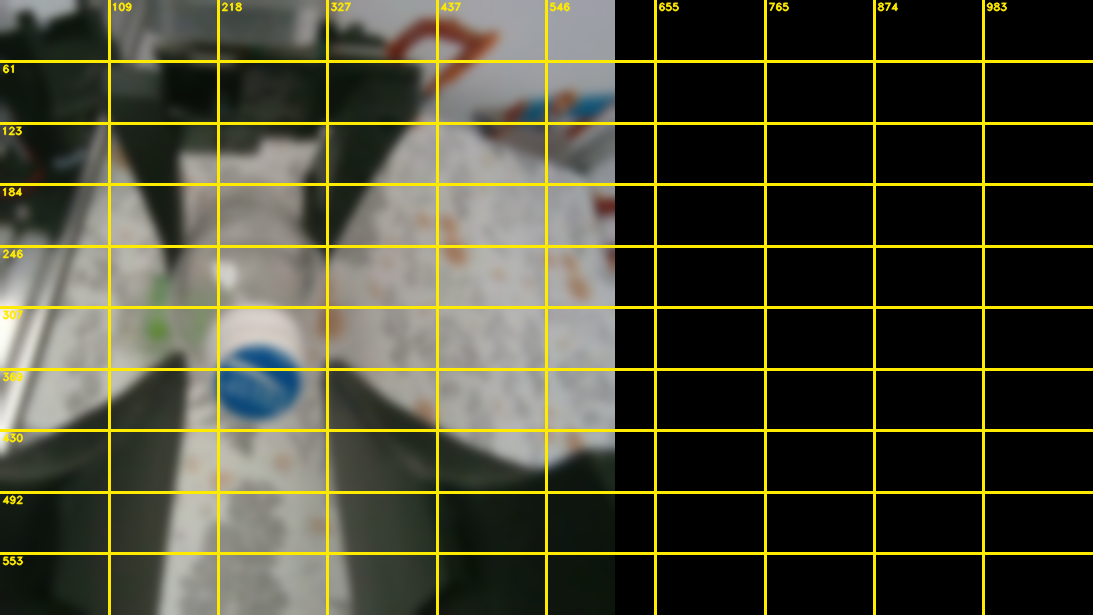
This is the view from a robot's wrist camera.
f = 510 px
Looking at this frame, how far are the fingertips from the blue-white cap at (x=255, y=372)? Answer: Approximately 0.8 cm
